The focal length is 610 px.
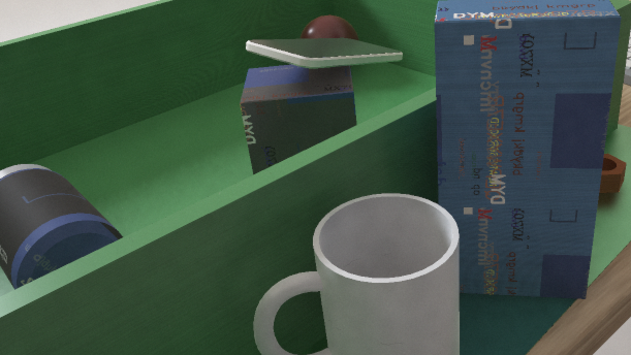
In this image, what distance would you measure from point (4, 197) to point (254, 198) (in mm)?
221

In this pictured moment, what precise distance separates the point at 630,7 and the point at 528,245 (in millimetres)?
258

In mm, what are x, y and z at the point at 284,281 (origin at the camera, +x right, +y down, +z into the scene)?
(-15, 50, 301)

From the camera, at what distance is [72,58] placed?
0.610 meters

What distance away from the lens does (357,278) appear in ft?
0.912

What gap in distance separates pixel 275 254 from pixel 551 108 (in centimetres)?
16.5

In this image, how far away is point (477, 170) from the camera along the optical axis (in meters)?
0.344

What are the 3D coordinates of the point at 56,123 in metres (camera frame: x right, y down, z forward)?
(-0.256, -0.054, 0.623)

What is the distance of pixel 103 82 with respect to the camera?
637 mm

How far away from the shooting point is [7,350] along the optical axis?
25.4cm

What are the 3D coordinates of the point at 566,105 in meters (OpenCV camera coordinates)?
(0.132, -0.037, 0.312)

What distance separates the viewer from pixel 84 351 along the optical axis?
0.905 ft

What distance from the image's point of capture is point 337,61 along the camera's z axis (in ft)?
1.549

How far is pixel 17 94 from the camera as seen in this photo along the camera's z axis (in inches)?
23.27

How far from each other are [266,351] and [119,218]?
24.9 centimetres

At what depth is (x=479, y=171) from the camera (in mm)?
344
